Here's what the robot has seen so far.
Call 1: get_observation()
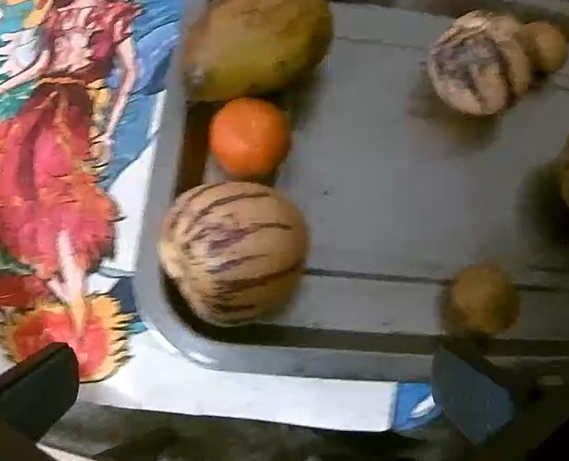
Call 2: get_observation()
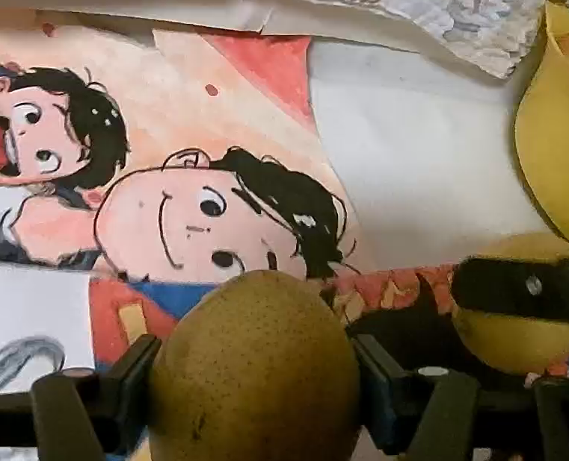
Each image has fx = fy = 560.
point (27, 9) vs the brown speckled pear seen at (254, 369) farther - point (27, 9)
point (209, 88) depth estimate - 29.5 cm
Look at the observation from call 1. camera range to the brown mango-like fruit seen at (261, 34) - 20.9 cm
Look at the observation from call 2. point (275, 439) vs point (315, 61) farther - point (315, 61)
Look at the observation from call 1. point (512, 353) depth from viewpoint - 21.9 cm
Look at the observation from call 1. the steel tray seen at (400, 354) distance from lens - 21.5 cm
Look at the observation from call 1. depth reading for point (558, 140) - 25.5 cm
